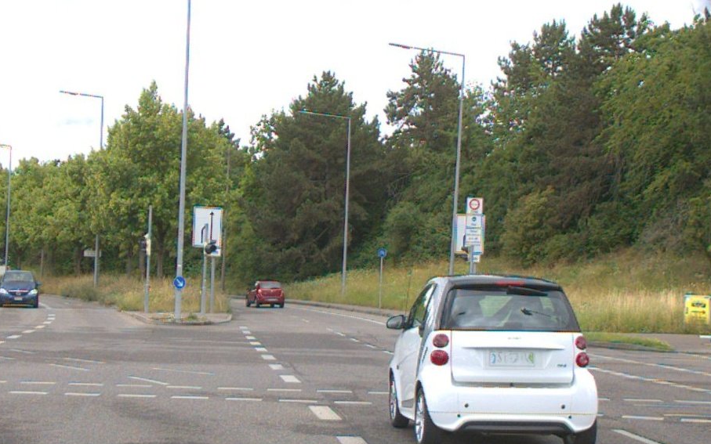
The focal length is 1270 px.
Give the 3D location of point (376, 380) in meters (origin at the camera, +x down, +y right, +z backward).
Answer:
(2.37, 0.33, -19.78)

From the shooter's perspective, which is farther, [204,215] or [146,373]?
[204,215]

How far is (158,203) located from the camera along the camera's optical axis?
60.3m

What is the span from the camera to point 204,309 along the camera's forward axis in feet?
151

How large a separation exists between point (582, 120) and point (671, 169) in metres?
12.0

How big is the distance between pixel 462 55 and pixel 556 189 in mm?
19251

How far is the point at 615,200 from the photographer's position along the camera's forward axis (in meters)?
71.3

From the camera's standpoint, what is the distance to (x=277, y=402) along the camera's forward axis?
15527 mm

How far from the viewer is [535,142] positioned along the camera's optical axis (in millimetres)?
74104

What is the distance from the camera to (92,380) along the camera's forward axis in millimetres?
18228

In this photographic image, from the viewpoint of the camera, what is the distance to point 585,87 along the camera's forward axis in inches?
2848

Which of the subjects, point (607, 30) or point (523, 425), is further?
point (607, 30)

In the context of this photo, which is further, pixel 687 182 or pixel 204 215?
pixel 687 182

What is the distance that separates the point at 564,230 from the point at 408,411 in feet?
202

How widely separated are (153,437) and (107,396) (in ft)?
13.7

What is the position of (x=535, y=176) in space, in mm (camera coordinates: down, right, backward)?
(-2448, 10261, -73994)

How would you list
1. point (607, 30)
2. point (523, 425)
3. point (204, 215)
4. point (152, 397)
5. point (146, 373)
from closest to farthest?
point (523, 425), point (152, 397), point (146, 373), point (204, 215), point (607, 30)

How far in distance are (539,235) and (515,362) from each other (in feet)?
204

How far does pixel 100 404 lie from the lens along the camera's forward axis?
14.6 metres

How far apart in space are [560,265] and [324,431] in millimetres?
55742

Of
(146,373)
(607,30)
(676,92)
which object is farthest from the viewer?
(607,30)

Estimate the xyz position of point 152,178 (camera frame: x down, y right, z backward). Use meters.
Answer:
(-2.02, -9.87, -61.12)

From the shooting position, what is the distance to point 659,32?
2787 inches
